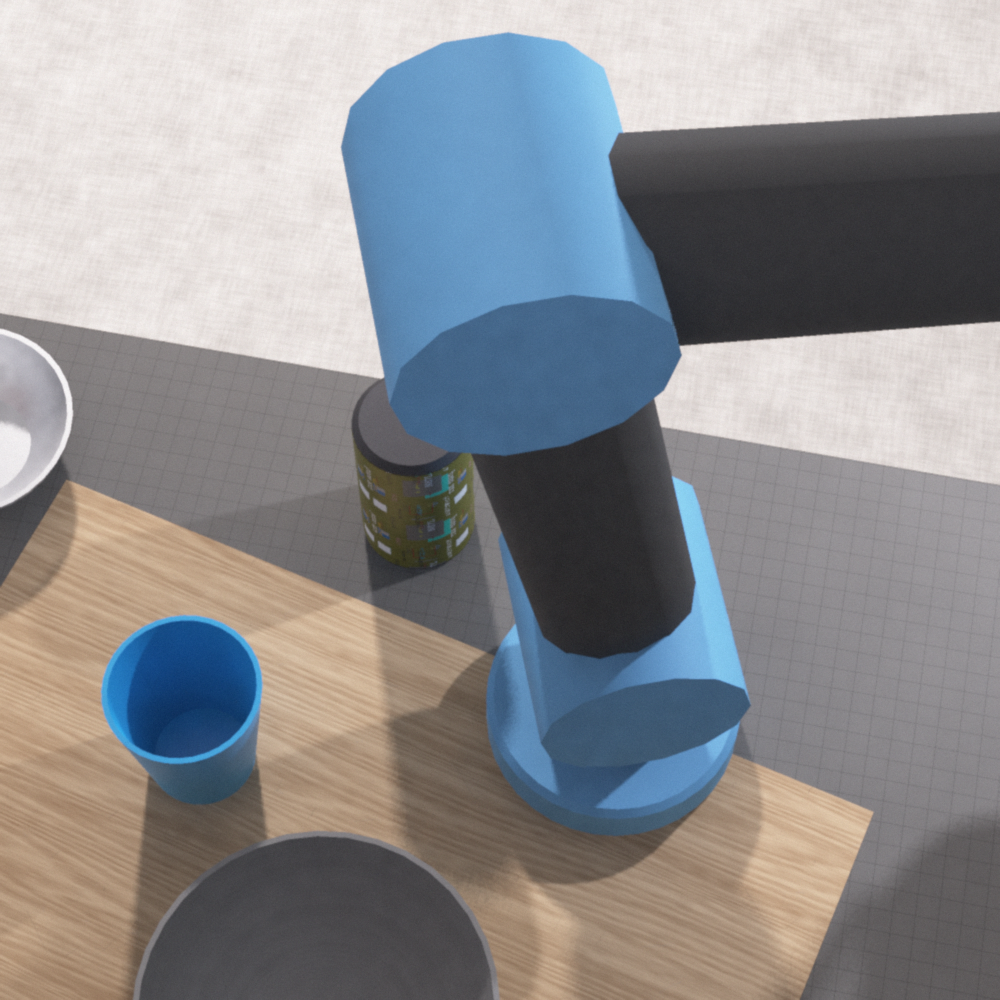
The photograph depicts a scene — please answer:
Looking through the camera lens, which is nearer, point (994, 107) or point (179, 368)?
point (179, 368)

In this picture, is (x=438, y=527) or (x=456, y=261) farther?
(x=438, y=527)

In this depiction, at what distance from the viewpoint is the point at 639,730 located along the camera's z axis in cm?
114.7

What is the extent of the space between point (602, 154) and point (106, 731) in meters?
0.586

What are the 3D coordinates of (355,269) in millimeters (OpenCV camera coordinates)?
(-161, -256, 2528)

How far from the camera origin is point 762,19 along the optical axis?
2693 mm

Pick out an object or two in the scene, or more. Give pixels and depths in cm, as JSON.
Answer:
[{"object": "cup", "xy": [187, 705], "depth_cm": 127.8}]

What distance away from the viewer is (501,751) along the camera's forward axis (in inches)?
48.90

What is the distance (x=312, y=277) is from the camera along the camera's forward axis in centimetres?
252.3

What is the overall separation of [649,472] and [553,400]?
0.145 meters

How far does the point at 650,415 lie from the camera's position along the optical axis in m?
0.953

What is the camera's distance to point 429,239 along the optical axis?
0.800 metres

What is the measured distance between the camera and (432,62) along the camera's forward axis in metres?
0.828

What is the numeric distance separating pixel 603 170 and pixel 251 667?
471 millimetres

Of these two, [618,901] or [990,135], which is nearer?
[990,135]

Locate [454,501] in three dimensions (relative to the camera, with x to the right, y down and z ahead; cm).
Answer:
(-2.5, 0.1, 127.0)

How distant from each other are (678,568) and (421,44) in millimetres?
1712

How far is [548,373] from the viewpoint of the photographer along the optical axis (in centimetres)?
82.1
